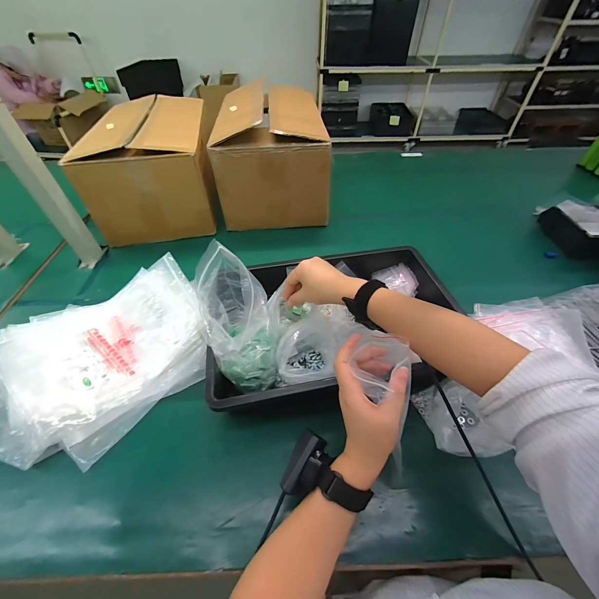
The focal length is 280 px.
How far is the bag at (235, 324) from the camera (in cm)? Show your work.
Endpoints: (215, 239), (257, 391)
Real size: about 24.8 cm
Size in pixels = sqrt((257 - 215)^2 + (391 - 239)^2) = 158 px
Distance = focal length * real size / size in pixels = 280 * 24.8 / 158 = 43.9 cm
